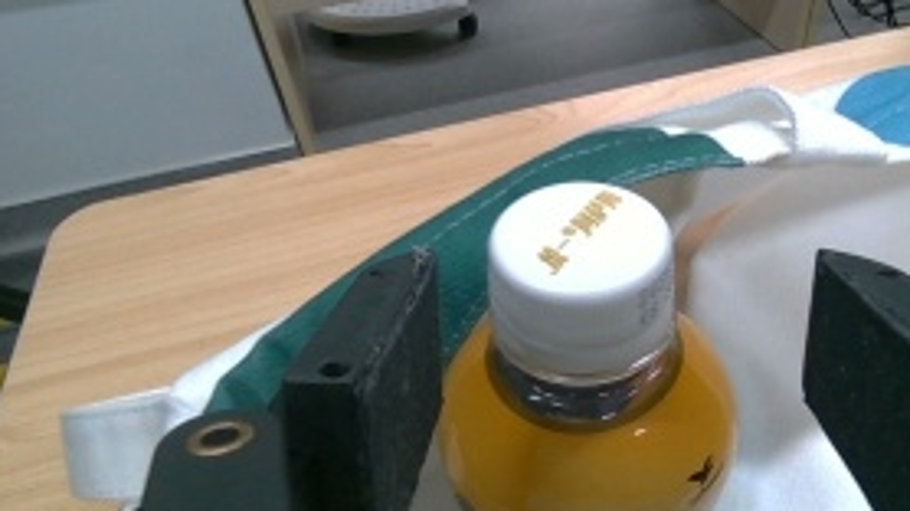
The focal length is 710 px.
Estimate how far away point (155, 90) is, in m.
1.272
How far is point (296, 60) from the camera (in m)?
1.519
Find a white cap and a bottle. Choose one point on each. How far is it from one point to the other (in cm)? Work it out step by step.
White cap: pixel (581, 276), depth: about 10.7 cm
Bottle: pixel (587, 424), depth: about 12.0 cm
Gap across the image: about 2.5 cm
Depth gap = 12.0 - 10.7 = 1.3 cm
Distance = sqrt(gap across the image^2 + depth gap^2) = sqrt(2.5^2 + 1.3^2) = 2.8 cm
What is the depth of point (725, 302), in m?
0.244
